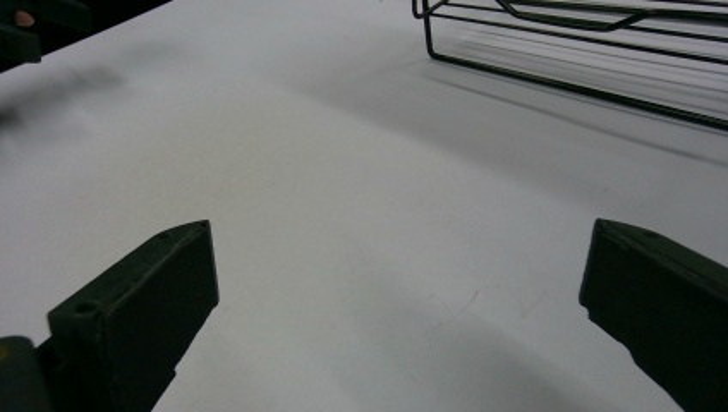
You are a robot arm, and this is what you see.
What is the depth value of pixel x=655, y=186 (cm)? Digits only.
16.4
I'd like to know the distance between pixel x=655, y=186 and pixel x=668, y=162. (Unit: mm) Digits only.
19
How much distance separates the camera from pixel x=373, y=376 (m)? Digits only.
0.133
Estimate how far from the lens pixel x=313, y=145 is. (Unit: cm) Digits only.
23.7
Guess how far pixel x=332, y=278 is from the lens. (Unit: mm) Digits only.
165
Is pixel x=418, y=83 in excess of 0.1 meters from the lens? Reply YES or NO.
YES
